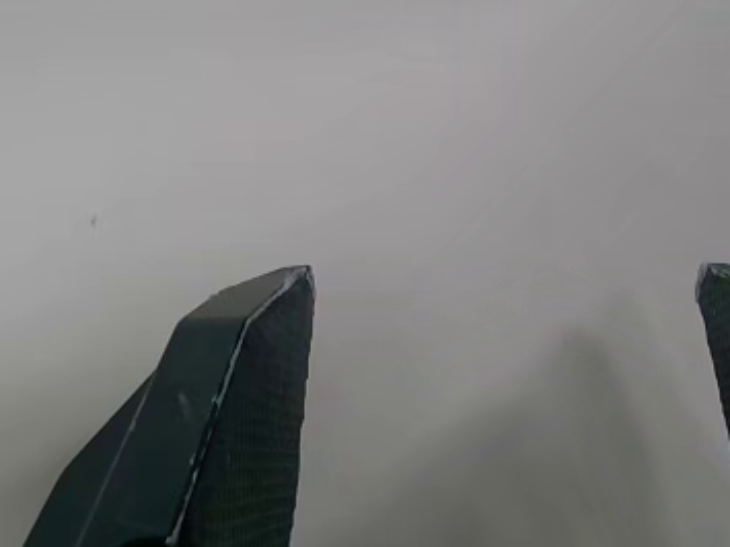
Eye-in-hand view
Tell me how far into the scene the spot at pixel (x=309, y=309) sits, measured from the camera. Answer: 4.3 inches
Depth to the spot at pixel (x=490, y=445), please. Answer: 4.4 inches
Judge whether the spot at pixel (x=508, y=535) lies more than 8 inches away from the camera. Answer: no
